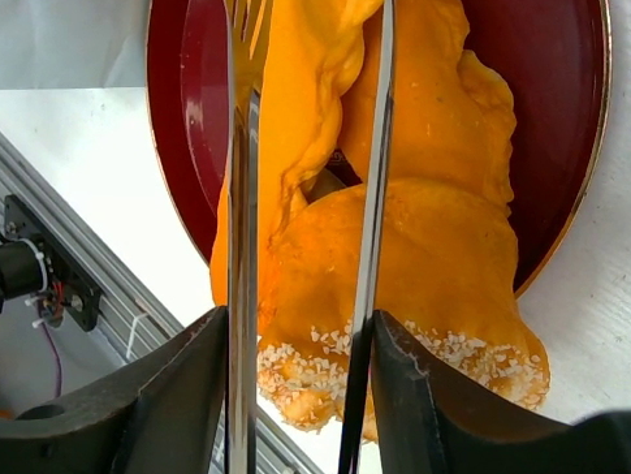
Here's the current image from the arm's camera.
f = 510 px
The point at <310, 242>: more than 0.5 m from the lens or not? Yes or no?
no
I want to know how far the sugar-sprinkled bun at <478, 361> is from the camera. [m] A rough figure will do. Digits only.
0.17
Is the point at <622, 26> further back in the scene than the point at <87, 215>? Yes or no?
no
